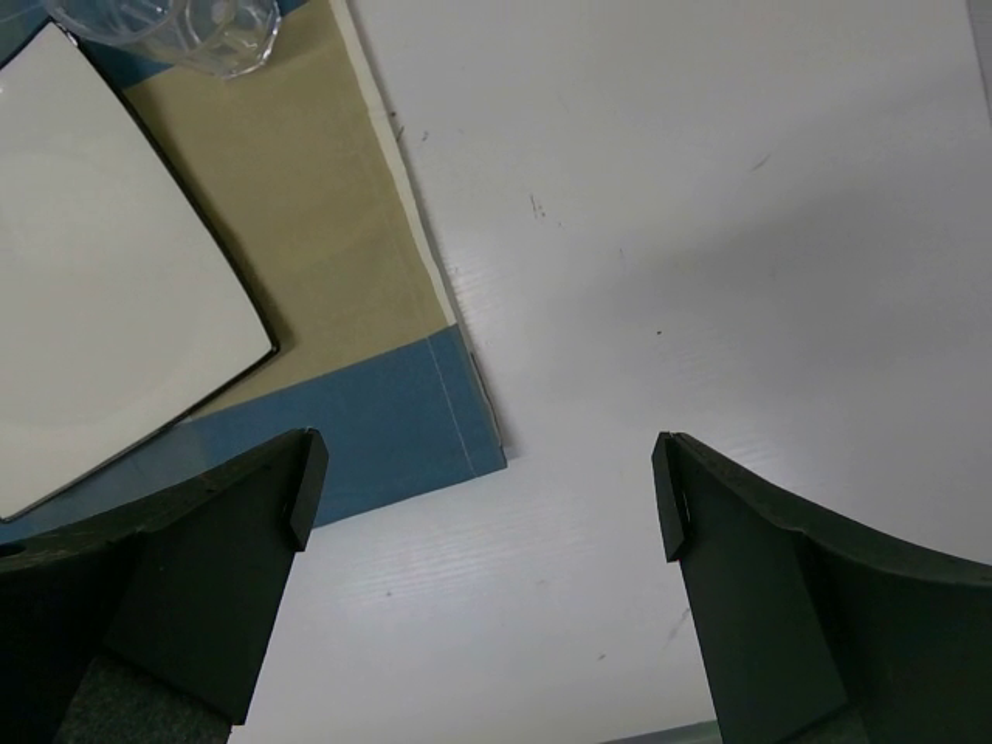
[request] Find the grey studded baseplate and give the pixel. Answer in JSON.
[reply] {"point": null}
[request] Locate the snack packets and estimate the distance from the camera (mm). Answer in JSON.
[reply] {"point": null, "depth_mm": null}
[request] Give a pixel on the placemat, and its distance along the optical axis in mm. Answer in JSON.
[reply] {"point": [310, 233], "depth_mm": 350}
